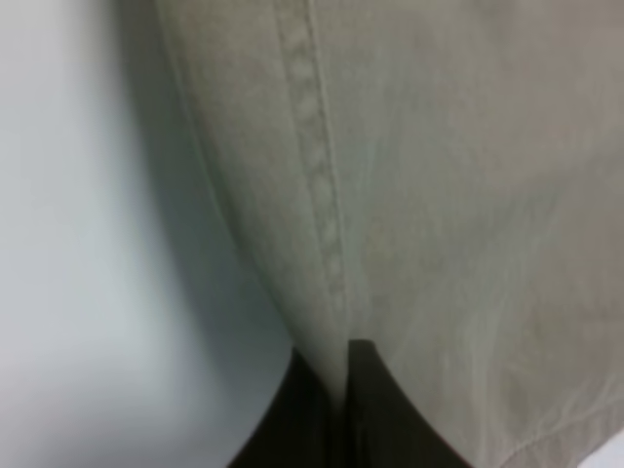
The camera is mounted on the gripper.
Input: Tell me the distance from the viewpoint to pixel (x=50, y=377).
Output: 18.2 cm.
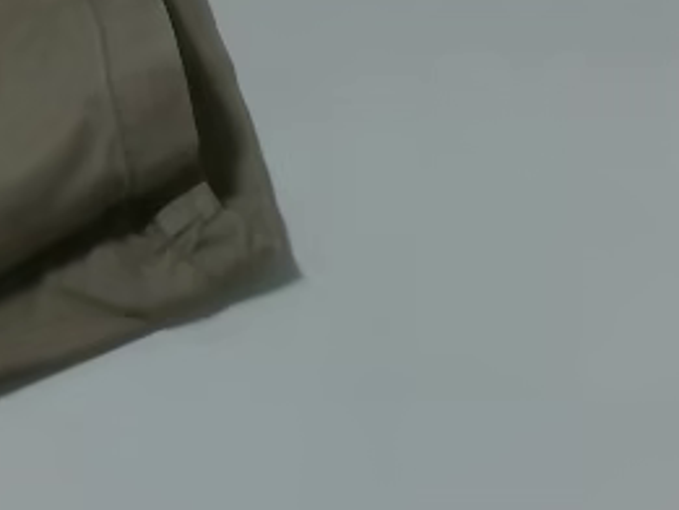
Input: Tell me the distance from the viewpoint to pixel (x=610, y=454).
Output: 44.5 cm.
